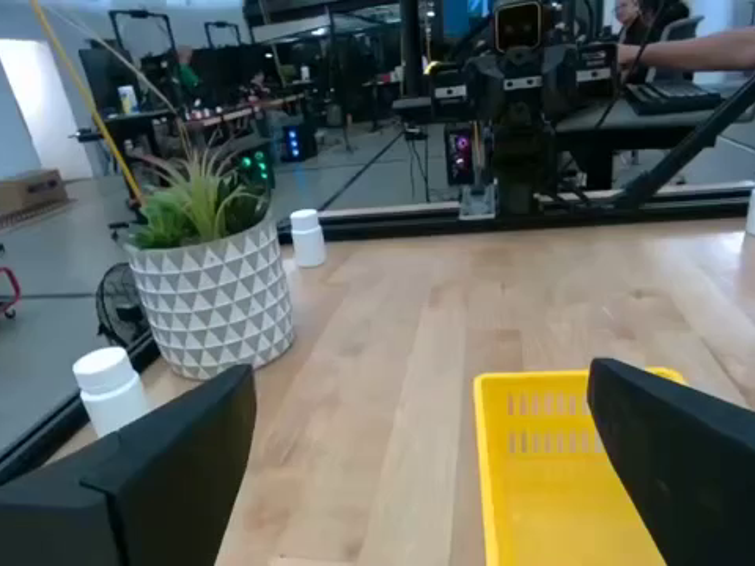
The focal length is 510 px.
1. Tell me whether the jaws would still fall short of the plant pot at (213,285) once pushed 0.1 m along their axis. Write 1 for yes and 0 for no.
1
2. Sideways adjustment for the basket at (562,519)?
0.092 m to the right
3. Determine whether the plant pot is positioned to the right of the gripper in the frame. Write 1 for yes and 0 for no.
0
